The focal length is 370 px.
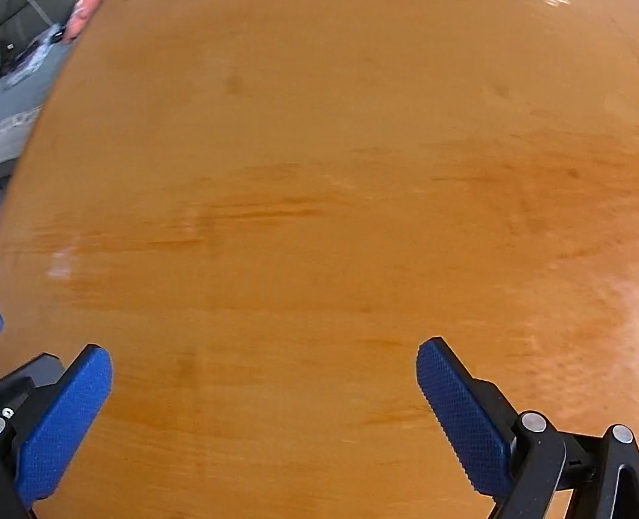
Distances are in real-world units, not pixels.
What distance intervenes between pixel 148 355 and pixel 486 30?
34.3cm

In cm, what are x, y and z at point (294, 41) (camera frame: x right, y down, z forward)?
(-1.6, -17.8, 26.5)

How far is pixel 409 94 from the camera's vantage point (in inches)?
8.94

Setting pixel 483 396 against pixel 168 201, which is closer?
pixel 483 396

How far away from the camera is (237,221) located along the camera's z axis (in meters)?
0.23

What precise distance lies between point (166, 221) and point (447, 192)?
18.3 centimetres

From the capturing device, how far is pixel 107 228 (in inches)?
9.76

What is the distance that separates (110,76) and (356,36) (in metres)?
0.26

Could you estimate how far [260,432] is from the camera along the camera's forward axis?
0.18 meters

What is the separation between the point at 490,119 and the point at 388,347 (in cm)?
15.5

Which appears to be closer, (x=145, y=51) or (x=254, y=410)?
(x=254, y=410)

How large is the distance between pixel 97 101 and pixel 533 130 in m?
0.39

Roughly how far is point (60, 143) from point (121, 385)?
263mm

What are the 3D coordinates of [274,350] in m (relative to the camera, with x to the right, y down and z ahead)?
(-0.023, 0.050, 0.196)

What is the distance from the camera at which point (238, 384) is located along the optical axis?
194mm

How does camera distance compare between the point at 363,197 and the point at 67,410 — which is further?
the point at 363,197

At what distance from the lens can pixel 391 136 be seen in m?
0.22

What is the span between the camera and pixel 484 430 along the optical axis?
2.86 inches

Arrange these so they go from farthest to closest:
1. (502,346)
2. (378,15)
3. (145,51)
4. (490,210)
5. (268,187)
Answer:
(145,51) > (378,15) > (268,187) > (490,210) > (502,346)

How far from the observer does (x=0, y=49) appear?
93.8 cm

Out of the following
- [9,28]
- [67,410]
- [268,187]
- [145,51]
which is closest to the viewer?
[67,410]

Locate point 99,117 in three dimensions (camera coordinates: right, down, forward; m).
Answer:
(-0.210, -0.139, 0.293)

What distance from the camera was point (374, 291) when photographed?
7.70 inches
